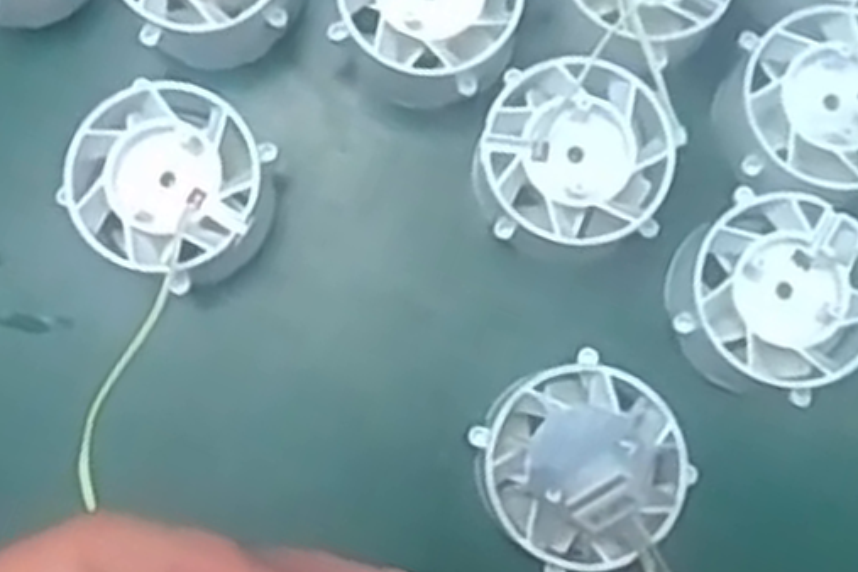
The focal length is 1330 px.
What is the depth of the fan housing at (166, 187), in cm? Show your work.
Edges: (58, 187), (275, 187)
True span ≈ 5.8 cm
Apparent span = 275 - 58 = 217 px
Distance = focal length × true span / apparent span = 1330 × 5.8 / 217 = 35.5 cm
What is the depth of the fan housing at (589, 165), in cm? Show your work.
Edges: (474, 152), (679, 152)
True span ≈ 5.6 cm
Apparent span = 679 - 474 = 205 px
Distance = focal length × true span / apparent span = 1330 × 5.6 / 205 = 36.3 cm
